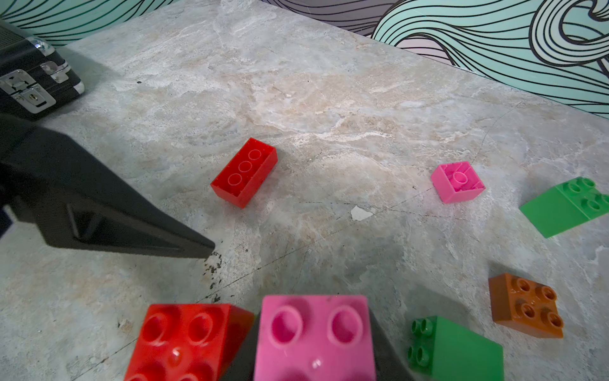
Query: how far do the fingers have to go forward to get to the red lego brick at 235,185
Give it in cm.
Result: approx. 11.2 centimeters
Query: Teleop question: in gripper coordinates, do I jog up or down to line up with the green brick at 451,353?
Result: down
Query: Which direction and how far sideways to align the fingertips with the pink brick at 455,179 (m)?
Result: 0.137 meters right
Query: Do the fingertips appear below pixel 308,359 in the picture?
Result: nope
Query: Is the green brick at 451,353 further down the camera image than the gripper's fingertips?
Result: yep
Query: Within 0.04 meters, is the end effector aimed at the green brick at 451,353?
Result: nope
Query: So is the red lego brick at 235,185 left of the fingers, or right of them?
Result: left
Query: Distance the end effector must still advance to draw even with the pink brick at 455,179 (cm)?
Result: approx. 12.6 centimeters
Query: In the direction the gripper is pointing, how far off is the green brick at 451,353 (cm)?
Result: approx. 1.0 centimeters
